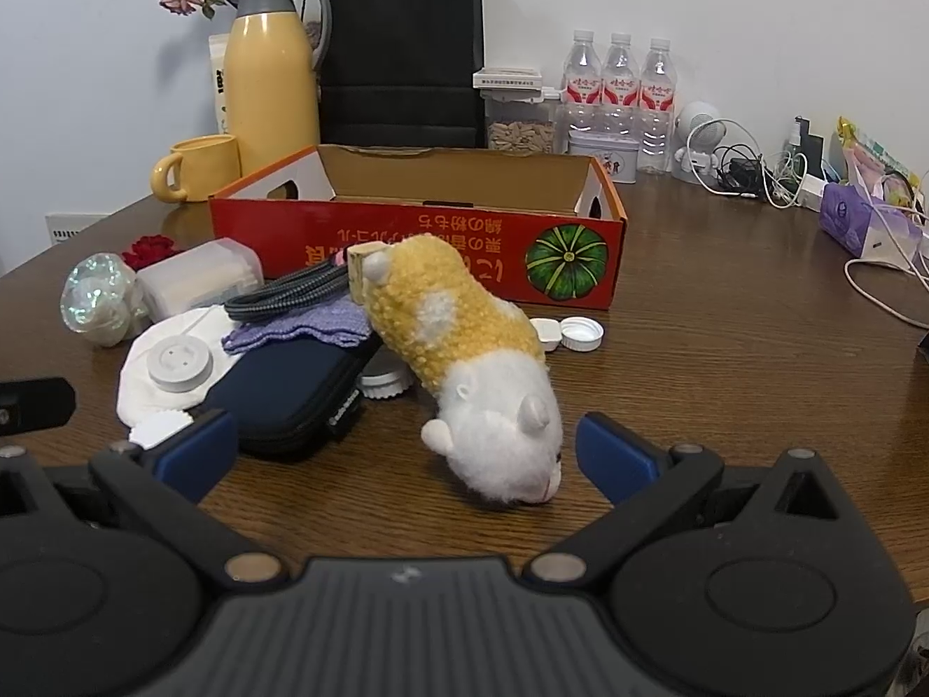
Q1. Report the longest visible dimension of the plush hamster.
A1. 132 mm

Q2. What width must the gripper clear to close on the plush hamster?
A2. 61 mm

